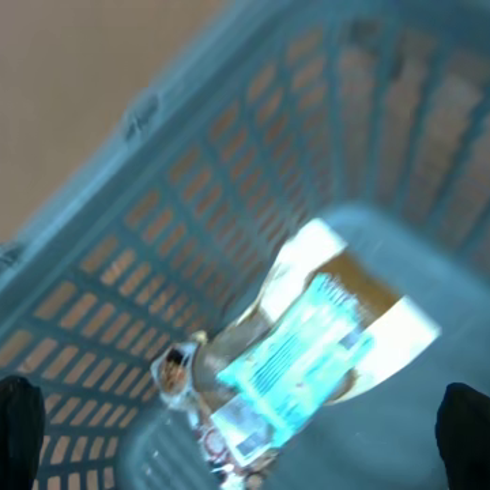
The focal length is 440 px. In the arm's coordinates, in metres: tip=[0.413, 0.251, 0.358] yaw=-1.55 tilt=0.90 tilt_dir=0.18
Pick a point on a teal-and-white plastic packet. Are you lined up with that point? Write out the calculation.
Teal-and-white plastic packet: pixel (297, 350)
Spot straight below the gripper: (302, 435)
Offset right in the image ≈ 0.000 m
Offset up in the image ≈ 0.067 m
Image right, in the arm's axes = (cos(yaw), sin(yaw)) = (cos(-1.55), sin(-1.55)) = (0.021, -1.000)
Image up, in the arm's axes = (-sin(yaw), cos(yaw)) = (1.000, 0.021)
Move = offset right × image right + offset up × image up = 0.000 × (0.021, -1.000) + 0.067 × (1.000, 0.021) = (0.067, 0.001) m
Goal = tip + move = (0.413, 0.251) + (0.067, 0.001) = (0.480, 0.252) m
Length of the move = √(0.067² + 0.001²) = 0.067 m
Lined up (within 0.02 m)? 0.067 ≥ 0.02, so no
